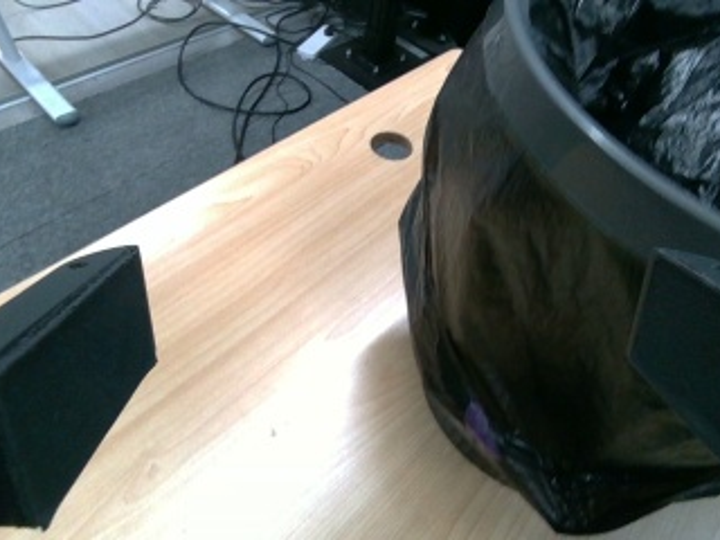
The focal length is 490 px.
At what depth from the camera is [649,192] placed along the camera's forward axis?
13.8cm

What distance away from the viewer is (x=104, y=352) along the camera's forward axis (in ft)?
0.247

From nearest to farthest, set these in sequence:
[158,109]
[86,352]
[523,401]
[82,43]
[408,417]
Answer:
[86,352] < [523,401] < [408,417] < [158,109] < [82,43]

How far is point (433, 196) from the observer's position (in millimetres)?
239

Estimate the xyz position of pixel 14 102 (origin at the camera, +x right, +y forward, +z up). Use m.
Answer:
(-1.034, 1.449, 0.502)

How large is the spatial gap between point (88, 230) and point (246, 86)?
727 mm

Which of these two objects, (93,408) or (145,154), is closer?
(93,408)

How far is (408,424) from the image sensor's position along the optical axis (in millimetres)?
369

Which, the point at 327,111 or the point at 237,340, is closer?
the point at 237,340

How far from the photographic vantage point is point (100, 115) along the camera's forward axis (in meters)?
1.463

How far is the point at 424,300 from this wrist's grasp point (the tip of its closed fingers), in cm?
14.9

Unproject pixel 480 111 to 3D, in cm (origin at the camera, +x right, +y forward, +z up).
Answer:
(4.7, 19.2, 6.2)

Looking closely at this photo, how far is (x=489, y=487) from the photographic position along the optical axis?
34.8cm

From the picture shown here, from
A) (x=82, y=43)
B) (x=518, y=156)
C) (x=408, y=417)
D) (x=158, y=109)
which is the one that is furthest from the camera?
(x=82, y=43)

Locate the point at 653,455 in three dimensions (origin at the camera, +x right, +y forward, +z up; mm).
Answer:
(126, 208, -80)

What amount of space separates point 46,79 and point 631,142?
5.850 ft

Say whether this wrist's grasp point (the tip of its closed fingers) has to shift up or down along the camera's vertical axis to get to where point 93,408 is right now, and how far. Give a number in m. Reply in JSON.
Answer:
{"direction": "down", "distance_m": 0.019}

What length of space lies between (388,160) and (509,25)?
0.366 m

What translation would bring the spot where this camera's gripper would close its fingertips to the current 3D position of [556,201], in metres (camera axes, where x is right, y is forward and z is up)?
(0.056, 0.050, 0.025)

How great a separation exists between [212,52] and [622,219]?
185.0 centimetres

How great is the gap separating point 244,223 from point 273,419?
0.194 m

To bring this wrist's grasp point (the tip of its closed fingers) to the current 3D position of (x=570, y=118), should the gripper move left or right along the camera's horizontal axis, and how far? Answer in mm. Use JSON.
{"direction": "right", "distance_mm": 56}

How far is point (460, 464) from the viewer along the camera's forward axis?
355 mm

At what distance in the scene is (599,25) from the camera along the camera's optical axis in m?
0.242

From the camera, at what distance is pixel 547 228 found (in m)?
0.170

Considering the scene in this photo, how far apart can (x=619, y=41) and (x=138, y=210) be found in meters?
1.227

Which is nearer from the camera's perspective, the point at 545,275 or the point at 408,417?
the point at 545,275
